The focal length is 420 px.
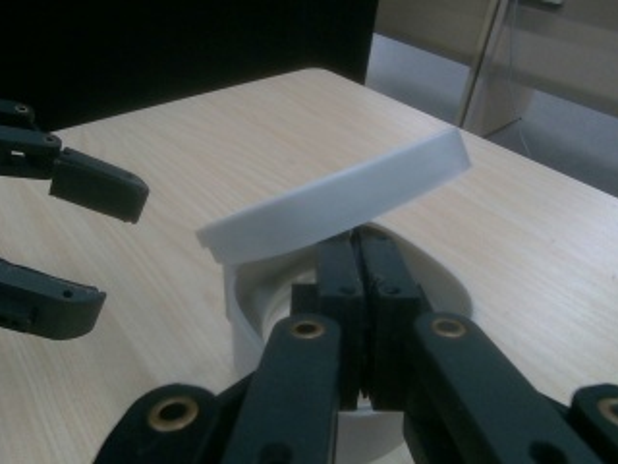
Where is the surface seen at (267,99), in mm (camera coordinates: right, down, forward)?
(-50, -160, 508)

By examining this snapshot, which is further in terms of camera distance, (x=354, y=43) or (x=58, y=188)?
(x=354, y=43)

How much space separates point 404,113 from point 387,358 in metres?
0.467

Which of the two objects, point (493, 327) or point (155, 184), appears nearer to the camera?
point (493, 327)

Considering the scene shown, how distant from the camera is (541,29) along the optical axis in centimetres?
141.6

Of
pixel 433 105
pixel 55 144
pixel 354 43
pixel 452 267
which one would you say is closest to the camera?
pixel 55 144

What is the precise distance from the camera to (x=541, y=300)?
285 millimetres

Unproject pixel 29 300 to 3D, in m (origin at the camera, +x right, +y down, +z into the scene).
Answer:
(-0.088, 0.022, 0.133)

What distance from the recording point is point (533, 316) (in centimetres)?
27.4

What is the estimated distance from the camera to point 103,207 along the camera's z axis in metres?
0.202

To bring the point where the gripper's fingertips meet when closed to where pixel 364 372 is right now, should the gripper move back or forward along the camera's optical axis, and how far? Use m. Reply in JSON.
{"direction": "back", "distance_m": 0.031}

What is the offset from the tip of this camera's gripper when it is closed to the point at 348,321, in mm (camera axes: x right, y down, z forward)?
(-2, 10, -35)

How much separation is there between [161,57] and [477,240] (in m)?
0.806

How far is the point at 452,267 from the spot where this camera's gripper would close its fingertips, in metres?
0.215

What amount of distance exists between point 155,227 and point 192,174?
0.074 meters

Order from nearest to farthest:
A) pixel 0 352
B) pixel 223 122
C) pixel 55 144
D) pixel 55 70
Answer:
pixel 55 144 → pixel 0 352 → pixel 223 122 → pixel 55 70

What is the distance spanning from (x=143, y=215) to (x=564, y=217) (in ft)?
1.156

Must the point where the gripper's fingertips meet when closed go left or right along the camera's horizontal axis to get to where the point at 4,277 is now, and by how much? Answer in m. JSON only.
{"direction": "left", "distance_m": 0.105}

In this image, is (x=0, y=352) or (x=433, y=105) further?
(x=433, y=105)

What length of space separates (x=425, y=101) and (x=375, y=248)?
221.5 cm

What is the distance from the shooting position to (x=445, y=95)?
2.176m

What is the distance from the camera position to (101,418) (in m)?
0.209

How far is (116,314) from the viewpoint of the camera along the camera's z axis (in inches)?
10.13

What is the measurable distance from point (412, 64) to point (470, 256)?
246.4 cm

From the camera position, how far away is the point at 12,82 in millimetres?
717

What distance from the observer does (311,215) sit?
0.102m

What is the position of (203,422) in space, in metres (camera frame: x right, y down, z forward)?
(-0.013, 0.024, 0.053)
